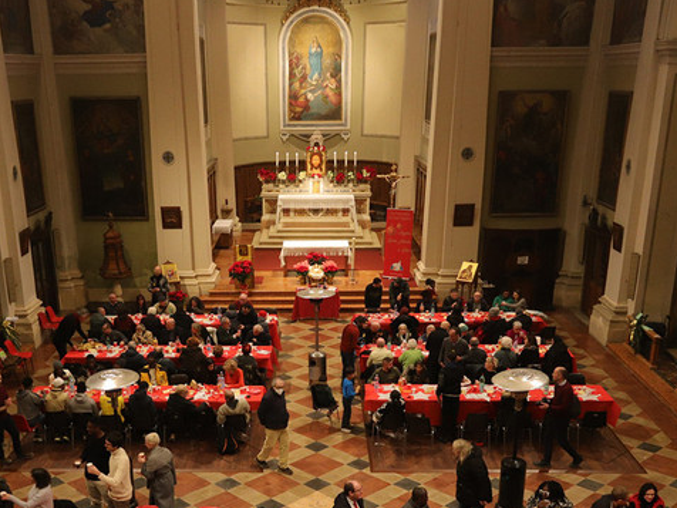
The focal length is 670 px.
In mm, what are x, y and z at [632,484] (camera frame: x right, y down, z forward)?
(3968, 3136, 9535)

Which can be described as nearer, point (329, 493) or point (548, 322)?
point (329, 493)

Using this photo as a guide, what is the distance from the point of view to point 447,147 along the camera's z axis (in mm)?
15855

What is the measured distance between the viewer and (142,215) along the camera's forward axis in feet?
51.5

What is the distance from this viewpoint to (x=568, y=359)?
11085mm

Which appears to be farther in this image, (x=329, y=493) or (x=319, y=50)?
(x=319, y=50)

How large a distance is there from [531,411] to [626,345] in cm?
473

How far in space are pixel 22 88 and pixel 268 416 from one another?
9.34m

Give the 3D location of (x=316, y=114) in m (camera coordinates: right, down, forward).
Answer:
(-0.81, -4.92, 23.50)

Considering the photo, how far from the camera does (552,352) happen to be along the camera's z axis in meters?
11.0

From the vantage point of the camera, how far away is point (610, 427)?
1106 centimetres

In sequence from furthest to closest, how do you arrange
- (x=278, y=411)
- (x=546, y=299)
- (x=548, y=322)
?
(x=546, y=299)
(x=548, y=322)
(x=278, y=411)

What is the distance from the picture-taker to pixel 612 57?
14.8 meters

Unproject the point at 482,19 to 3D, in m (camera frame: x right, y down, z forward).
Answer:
(3.13, -5.14, 14.93)

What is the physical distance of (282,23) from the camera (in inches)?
882

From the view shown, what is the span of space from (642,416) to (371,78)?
1510 cm

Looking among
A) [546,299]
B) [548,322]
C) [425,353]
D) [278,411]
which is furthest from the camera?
[546,299]

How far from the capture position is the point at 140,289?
16205 millimetres

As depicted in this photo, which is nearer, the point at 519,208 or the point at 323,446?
the point at 323,446

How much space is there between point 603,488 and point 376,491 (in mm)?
3065

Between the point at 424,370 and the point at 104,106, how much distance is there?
31.2 feet

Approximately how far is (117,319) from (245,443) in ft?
12.4

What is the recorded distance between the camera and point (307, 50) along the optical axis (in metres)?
22.9
